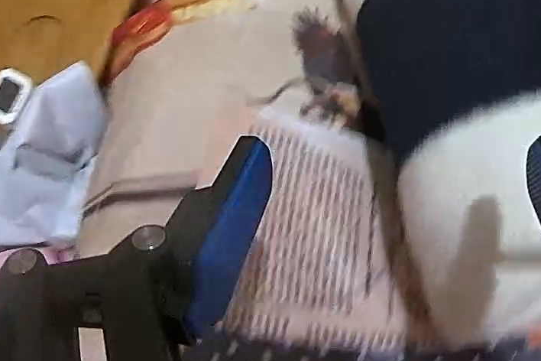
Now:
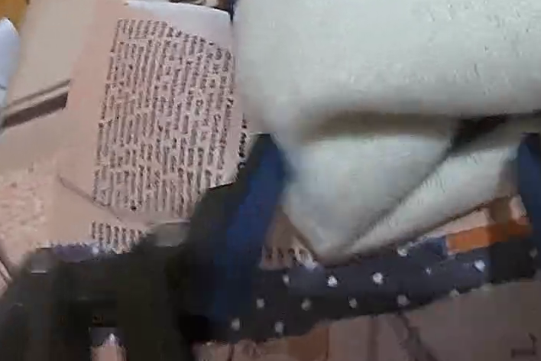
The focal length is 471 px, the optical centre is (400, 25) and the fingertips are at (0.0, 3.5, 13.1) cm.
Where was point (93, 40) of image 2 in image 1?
[223, 140]
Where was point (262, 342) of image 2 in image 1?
out of view
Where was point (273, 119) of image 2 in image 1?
[441, 263]
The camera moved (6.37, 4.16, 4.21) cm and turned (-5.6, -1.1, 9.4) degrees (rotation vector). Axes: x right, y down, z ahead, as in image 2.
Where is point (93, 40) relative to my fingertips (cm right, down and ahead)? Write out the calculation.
In image 1: (223, 140)
Lens distortion: too large to triangulate
Depth by eye: about 18.0 cm
Right of the camera: about -13.9 cm
Down from the camera: about 0.6 cm
From the fingertips = (right, down, depth) - fingertips = (-13.9, 0.6, 18.0) - (0.0, 3.5, 13.1) = (-13.9, -2.9, 4.9) cm
Between the fingers? no
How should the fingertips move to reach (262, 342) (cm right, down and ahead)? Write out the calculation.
In image 1: out of view, so can't triangulate
Depth by eye: about 11.9 cm
Right of the camera: about -4.4 cm
Down from the camera: about 10.0 cm
From the fingertips = (right, down, depth) - fingertips = (-4.4, 10.0, 11.9) - (0.0, 3.5, 13.1) = (-4.4, 6.5, -1.2) cm
Between the fingers? no
